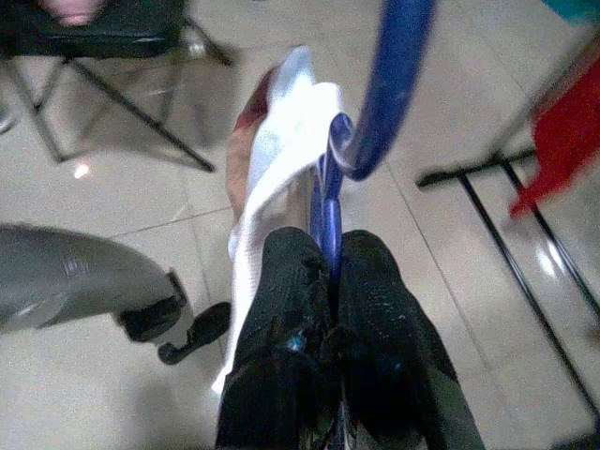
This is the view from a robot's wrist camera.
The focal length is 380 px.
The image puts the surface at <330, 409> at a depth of 63 mm.
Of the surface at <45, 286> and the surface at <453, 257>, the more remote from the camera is the surface at <453, 257>.
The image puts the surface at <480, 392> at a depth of 790 mm.
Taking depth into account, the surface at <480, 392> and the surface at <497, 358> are 83 mm apart.
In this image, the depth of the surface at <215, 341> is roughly 847 mm.
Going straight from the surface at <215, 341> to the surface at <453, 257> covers 586 mm.
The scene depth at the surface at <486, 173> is 1016 mm.
